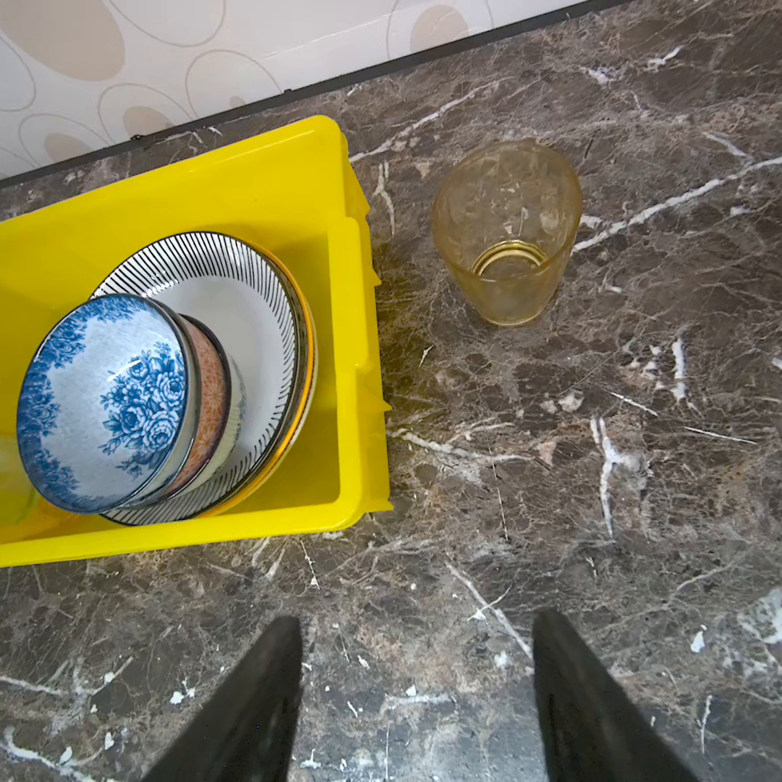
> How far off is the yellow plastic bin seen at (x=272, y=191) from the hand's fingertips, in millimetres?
314 mm
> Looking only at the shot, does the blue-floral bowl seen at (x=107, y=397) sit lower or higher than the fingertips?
higher
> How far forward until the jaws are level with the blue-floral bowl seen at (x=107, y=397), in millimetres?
197 mm
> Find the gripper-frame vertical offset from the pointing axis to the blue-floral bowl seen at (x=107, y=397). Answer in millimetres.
down: 50 mm
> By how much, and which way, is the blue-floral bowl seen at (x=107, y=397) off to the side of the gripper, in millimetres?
left: 202 mm
